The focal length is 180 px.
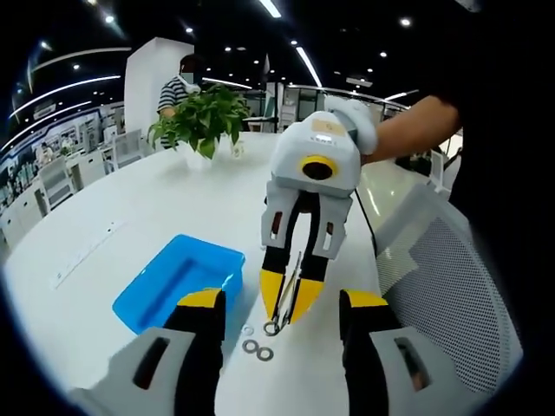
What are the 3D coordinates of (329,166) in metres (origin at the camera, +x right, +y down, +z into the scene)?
(0.034, -0.029, 0.123)

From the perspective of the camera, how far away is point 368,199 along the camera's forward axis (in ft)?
7.756

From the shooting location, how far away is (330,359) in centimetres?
15.6

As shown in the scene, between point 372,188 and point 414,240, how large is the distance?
2787 millimetres

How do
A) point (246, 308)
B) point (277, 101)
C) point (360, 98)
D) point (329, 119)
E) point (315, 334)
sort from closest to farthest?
point (329, 119), point (315, 334), point (246, 308), point (277, 101), point (360, 98)

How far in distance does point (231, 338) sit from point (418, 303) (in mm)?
274

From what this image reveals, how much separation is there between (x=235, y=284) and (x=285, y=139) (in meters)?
0.192

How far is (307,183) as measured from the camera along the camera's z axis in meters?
0.157

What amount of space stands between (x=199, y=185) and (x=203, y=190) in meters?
0.041

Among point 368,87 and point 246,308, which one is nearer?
point 246,308

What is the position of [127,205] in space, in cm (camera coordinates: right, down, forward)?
(-46.1, -0.8, 40.8)

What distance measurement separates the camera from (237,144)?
75.4 cm

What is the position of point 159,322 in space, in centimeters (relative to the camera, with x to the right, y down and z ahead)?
(-16.1, 15.2, 16.7)

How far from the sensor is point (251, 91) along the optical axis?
4941 mm

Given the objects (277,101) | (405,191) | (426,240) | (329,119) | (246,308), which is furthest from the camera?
(405,191)

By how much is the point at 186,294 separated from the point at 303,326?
16.8cm

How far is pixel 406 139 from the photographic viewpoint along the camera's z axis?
21.4 cm

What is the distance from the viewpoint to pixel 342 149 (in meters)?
0.116

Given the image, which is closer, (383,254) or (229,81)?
(383,254)

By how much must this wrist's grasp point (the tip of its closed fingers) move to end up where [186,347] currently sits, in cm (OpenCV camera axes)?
(-3.9, -0.7, -6.9)

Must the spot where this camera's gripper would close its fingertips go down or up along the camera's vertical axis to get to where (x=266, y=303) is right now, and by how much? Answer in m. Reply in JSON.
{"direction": "down", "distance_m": 0.025}

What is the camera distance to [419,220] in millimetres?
276

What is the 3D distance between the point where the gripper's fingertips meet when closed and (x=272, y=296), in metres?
0.038

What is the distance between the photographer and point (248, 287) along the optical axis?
250mm

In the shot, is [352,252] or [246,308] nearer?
[246,308]

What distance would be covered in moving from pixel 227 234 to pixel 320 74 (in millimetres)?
5833

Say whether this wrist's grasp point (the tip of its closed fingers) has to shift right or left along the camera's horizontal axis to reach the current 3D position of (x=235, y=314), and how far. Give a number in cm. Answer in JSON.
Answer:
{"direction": "left", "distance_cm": 6.4}
